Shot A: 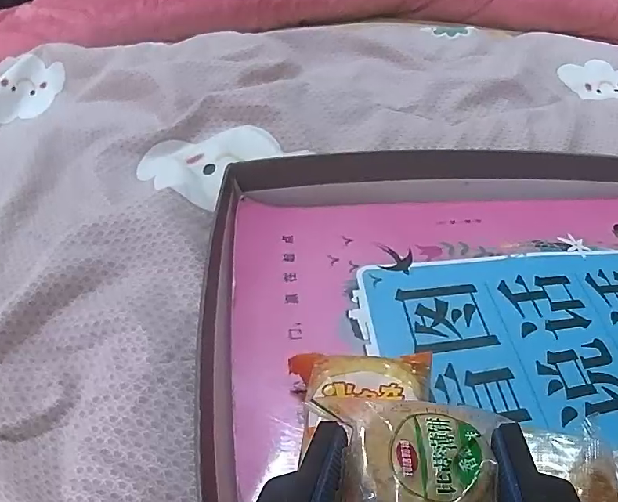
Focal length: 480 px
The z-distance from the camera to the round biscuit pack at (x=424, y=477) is 3.7 inches.
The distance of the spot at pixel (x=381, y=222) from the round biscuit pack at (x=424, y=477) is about 6.6 inches.
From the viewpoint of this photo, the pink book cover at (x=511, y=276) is 8.5 inches away.
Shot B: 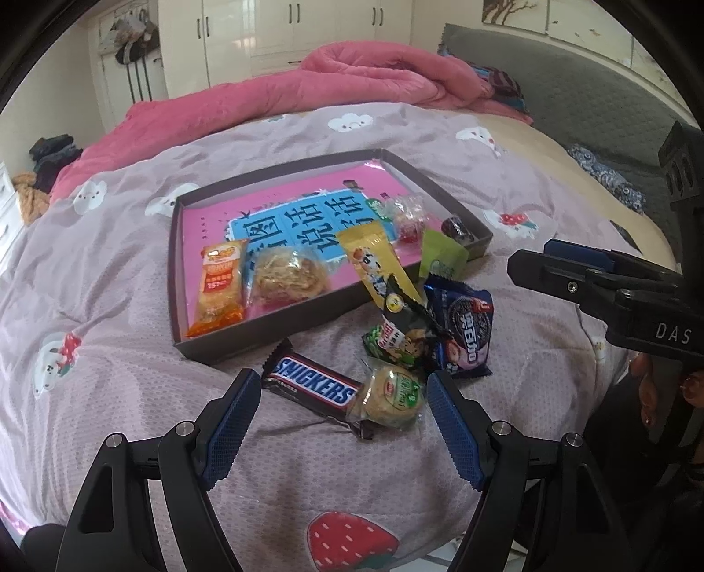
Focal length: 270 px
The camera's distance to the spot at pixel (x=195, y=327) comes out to 7.2 inches.
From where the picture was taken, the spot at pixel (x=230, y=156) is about 15.4 inches away.
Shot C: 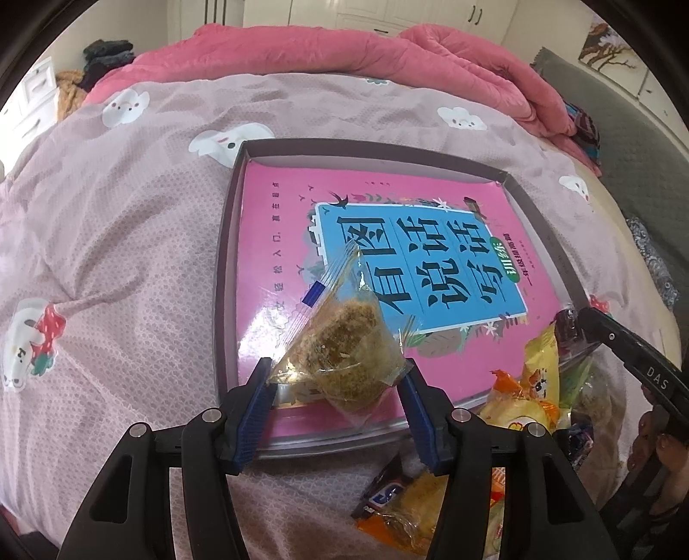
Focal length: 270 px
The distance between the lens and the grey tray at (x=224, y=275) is 5.3 inches.
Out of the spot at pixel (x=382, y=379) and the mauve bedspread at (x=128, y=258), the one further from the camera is the mauve bedspread at (x=128, y=258).
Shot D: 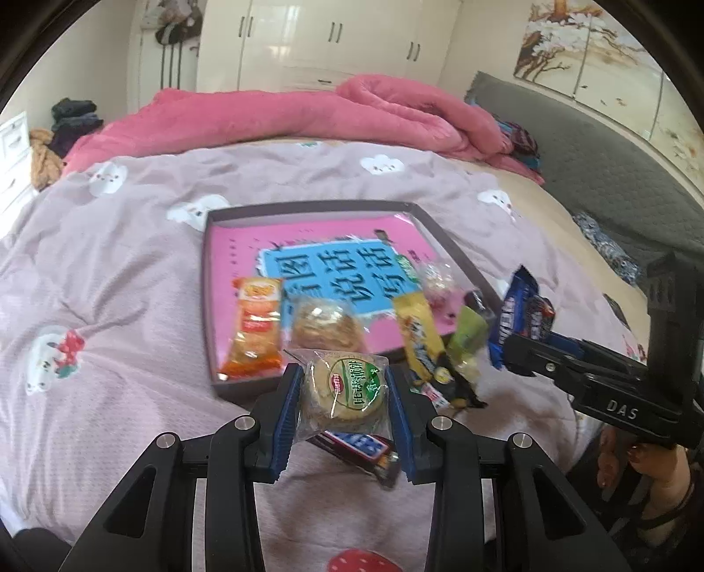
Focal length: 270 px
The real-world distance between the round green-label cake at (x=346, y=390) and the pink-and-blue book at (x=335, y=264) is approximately 8.4 inches.
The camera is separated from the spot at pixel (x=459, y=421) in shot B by 3.1 inches.
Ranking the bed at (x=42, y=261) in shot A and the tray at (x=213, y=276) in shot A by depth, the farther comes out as the bed.
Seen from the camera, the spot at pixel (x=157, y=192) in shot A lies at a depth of 9.8 inches.
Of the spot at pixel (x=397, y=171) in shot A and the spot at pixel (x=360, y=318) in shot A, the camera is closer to the spot at pixel (x=360, y=318) in shot A.
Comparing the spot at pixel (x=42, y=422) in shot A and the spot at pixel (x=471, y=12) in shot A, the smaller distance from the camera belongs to the spot at pixel (x=42, y=422) in shot A.
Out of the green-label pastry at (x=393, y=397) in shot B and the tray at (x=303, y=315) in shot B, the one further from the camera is the tray.
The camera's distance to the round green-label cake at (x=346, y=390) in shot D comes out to 4.1 inches.
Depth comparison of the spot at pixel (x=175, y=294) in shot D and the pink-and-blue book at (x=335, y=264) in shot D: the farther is the pink-and-blue book at (x=335, y=264) in shot D.
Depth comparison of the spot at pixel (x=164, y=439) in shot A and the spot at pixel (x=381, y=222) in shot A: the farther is the spot at pixel (x=381, y=222) in shot A.
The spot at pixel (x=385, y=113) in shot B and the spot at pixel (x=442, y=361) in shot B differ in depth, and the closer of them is the spot at pixel (x=442, y=361) in shot B.
